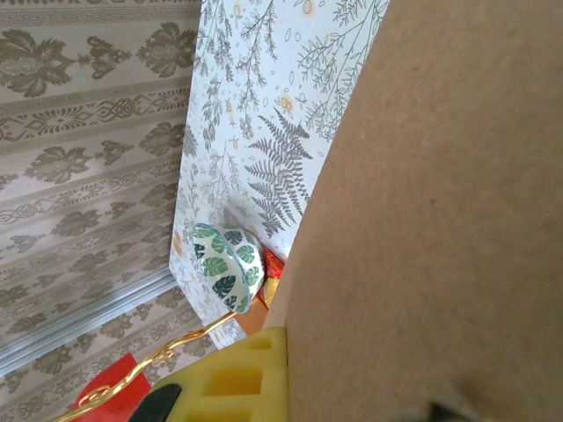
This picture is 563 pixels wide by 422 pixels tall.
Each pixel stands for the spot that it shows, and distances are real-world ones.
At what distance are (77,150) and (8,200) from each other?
0.10 meters

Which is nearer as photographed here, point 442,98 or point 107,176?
point 442,98

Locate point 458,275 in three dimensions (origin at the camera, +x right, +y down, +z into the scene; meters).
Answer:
(0.022, 0.008, 0.043)

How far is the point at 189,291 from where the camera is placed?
30.47 inches

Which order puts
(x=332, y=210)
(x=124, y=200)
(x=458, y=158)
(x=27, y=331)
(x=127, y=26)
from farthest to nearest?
(x=27, y=331) → (x=124, y=200) → (x=127, y=26) → (x=332, y=210) → (x=458, y=158)

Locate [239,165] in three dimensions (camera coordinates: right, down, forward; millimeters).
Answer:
(-52, -53, 403)

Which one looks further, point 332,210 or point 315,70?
point 315,70

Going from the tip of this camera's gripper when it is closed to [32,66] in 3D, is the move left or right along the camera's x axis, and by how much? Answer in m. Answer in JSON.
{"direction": "left", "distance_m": 0.232}

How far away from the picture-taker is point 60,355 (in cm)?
73.7

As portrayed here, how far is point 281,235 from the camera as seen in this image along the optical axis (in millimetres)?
388

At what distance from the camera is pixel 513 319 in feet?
0.12

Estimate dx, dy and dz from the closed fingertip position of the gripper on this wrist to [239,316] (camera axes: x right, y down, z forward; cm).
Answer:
(-7.0, 13.0, 44.1)

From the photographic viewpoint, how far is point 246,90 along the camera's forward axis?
338 mm

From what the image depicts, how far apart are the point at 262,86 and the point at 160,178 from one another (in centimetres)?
31.6

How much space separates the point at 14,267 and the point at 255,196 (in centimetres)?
41.4

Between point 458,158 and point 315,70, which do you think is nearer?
point 458,158

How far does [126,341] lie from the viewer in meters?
0.79

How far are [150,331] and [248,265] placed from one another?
56.4 cm

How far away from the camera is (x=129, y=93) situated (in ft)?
1.30

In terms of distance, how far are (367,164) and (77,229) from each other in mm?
590

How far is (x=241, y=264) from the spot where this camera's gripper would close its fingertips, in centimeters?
29.3

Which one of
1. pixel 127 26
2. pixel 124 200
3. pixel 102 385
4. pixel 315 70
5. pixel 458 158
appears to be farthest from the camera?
pixel 124 200

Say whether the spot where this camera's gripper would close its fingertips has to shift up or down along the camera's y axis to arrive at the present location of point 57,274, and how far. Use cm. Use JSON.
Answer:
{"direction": "down", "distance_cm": 7.9}

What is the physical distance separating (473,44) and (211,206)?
1.568 ft

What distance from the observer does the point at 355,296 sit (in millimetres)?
60

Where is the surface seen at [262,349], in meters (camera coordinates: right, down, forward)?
(-0.005, 0.031, 0.076)

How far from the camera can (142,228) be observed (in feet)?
2.17
